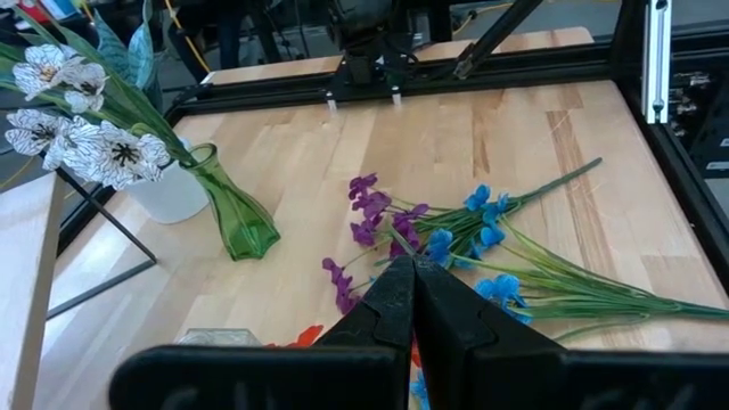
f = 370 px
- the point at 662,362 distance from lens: 3 cm
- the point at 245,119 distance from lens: 65 cm
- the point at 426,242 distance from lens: 35 cm
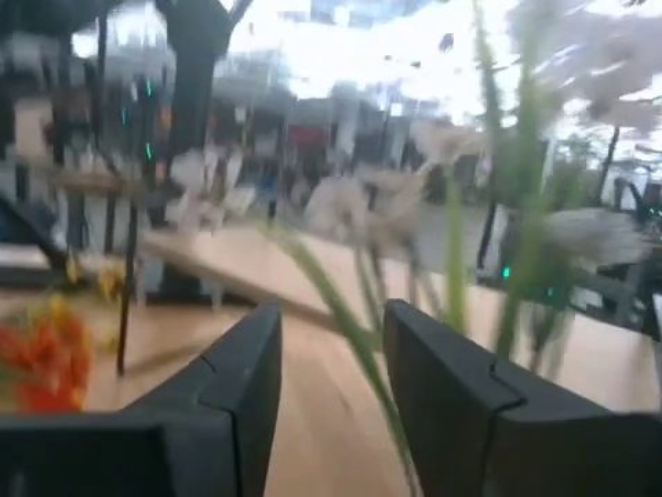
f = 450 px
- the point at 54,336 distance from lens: 41 cm
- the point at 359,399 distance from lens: 48 cm
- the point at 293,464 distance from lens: 36 cm
